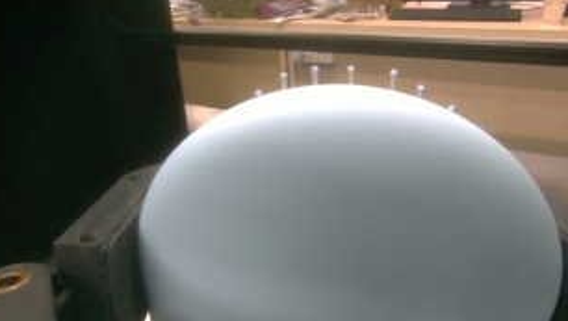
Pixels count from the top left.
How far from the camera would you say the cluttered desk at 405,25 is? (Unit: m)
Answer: ~1.38 m
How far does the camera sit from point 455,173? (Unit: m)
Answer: ~0.07 m
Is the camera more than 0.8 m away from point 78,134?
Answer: yep
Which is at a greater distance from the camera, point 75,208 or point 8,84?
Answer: point 75,208
